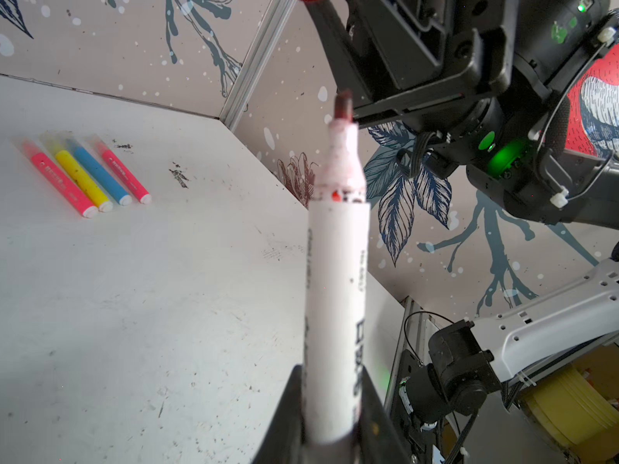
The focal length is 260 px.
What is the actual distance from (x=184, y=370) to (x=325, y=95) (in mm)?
635

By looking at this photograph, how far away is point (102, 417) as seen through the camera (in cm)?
21.7

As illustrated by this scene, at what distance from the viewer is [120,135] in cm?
46.6

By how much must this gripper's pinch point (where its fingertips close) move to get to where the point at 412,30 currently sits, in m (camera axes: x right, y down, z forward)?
(0.039, -0.131, 0.014)

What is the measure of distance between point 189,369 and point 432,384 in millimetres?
320

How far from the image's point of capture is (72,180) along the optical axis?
1.146ft

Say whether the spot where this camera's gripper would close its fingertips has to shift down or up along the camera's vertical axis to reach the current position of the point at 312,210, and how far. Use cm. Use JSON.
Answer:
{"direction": "up", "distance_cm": 5.4}

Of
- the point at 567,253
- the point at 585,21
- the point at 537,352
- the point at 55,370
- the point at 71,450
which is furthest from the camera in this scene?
the point at 567,253

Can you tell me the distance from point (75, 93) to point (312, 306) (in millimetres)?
621

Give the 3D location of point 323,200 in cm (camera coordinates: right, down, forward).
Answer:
(0.3, -0.7, 5.8)

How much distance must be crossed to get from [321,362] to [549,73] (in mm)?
241

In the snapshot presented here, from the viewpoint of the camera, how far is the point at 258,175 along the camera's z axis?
665 mm

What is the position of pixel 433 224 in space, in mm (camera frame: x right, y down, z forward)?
(305, -18, 620)

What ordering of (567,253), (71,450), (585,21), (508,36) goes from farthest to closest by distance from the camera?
1. (567,253)
2. (71,450)
3. (585,21)
4. (508,36)

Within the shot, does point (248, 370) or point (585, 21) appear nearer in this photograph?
point (585, 21)

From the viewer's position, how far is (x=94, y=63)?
0.511 meters

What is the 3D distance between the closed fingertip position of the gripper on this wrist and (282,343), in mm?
283

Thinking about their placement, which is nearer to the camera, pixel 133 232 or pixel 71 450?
pixel 71 450

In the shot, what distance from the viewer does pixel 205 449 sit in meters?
0.238

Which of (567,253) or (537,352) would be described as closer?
(537,352)

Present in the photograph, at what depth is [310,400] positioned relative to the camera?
61 mm

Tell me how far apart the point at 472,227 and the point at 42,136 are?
77.0 cm

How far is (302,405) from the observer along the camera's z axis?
0.210 feet

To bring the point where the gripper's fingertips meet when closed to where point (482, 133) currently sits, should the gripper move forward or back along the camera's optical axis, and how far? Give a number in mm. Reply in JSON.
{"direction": "forward", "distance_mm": 90}

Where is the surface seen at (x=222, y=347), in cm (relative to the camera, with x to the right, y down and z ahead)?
(-9.8, 12.3, 31.0)

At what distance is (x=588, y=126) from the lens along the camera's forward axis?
45.1 cm

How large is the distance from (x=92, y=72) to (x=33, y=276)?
1.456ft
